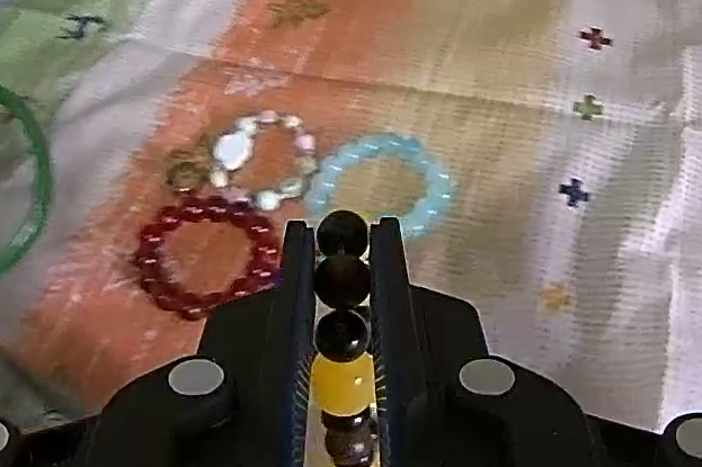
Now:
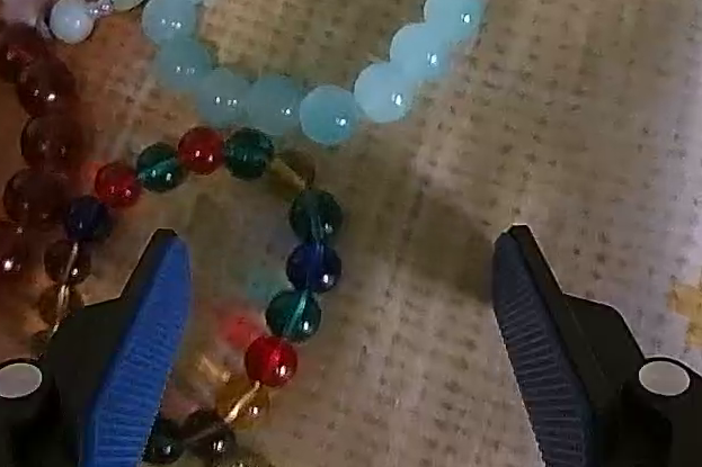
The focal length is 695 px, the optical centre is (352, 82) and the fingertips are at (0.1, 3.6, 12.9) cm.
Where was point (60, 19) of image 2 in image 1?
[261, 200]
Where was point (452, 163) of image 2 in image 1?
[441, 257]
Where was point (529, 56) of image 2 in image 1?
[472, 210]
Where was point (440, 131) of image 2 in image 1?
[435, 243]
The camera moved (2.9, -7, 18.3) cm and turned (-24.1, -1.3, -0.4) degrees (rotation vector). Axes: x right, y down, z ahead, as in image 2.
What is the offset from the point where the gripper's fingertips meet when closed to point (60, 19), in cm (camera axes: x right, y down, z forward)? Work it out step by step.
Match in image 1: (261, 200)
Lens distortion: too large to triangulate
Depth ≈ 14.6 cm
Right of the camera ≈ -6.6 cm
Down from the camera ≈ -1.4 cm
From the fingertips = (right, down, depth) - fingertips = (-6.6, -1.4, 14.6) - (0.1, 3.6, 12.9) = (-6.7, -5.0, 1.7) cm
Between the fingers? no
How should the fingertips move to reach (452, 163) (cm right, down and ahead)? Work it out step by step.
Match in image 1: (441, 257)
Lens distortion: small
With the camera's turn undone = (441, 257) rotated by (24.1, 1.3, 0.4) degrees = (456, -39)
Shift in y = -39 - 163 = -202 px
Pixels from centre = -39 - 82 = -121 px
Depth = (focal length * move down - pixels from centre * move ahead) / shift = (695 * (-7) - (-121) * 18.3) / (-202) = (-4865 - (-2214.3)) / (-202) = -2650.7 / (-202) = 13.1 cm
Right of the camera = (x - centre x) * depth / focal length = (452 - 352) * 13.1 / 695 = 1.9 cm
Down from the camera = (y - centre y) * depth / focal length = (163 - 82) * 13.1 / 695 = 1.5 cm
From the fingertips = (right, down, depth) - fingertips = (1.9, 1.5, 13.1) - (0.1, 3.6, 12.9) = (1.8, -2.1, 0.2) cm
Between the fingers? no
